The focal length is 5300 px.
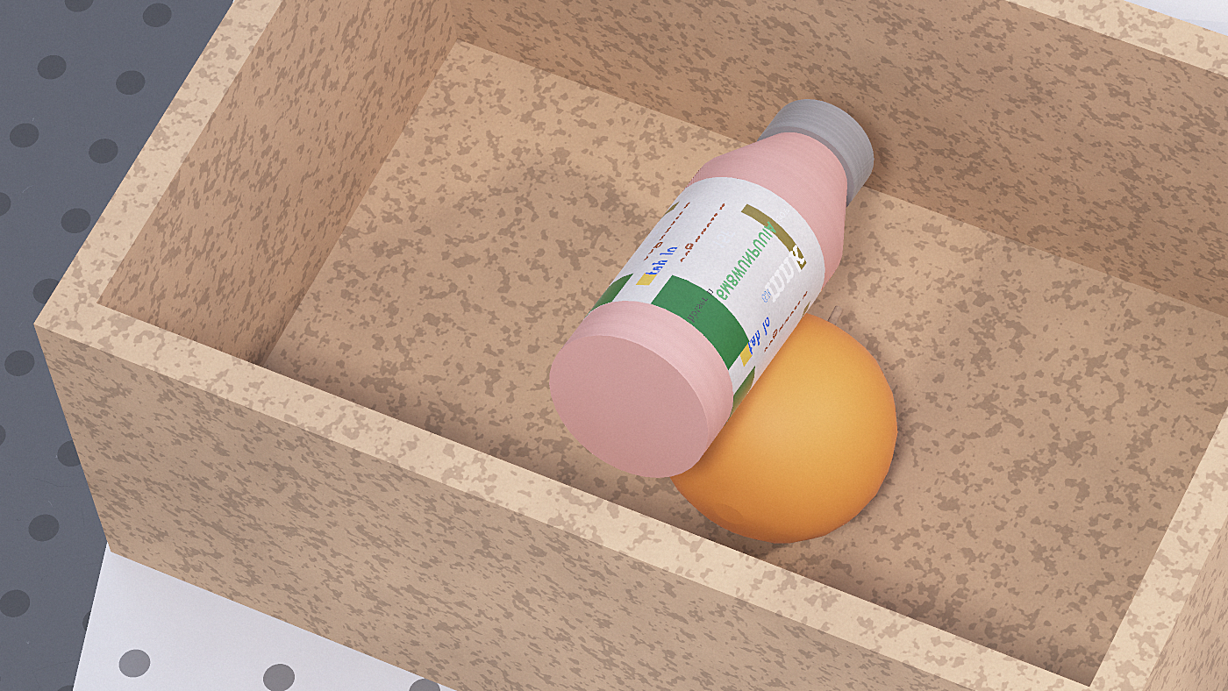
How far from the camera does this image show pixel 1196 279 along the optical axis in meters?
1.45

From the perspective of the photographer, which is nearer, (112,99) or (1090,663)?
(1090,663)

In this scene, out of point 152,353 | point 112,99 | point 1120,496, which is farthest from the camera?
point 112,99

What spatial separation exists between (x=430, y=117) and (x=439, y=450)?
0.706 ft

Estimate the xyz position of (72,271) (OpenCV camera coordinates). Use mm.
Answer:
(-139, -19, 1364)

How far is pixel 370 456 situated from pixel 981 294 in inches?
8.78

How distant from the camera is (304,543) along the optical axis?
139.2 centimetres

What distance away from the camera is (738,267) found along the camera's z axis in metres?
1.36

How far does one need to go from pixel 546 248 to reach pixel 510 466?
18.1cm

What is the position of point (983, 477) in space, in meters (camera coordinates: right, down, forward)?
(0.101, 0.036, 1.444)

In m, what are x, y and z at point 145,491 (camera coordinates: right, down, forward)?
(-0.125, 0.039, 1.412)

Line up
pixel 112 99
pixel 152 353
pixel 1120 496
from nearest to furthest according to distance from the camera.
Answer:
pixel 152 353, pixel 1120 496, pixel 112 99

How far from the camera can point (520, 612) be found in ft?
4.48

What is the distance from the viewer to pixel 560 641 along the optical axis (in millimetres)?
1368

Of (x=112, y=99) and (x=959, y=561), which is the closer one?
(x=959, y=561)

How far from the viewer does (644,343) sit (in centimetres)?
133.1

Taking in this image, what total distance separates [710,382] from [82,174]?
1.32 metres

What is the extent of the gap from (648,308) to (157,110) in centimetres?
132.7

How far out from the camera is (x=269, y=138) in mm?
1428

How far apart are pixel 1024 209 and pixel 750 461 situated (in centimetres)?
12.8

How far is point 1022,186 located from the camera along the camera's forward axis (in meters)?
1.46

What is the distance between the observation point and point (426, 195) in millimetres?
1507
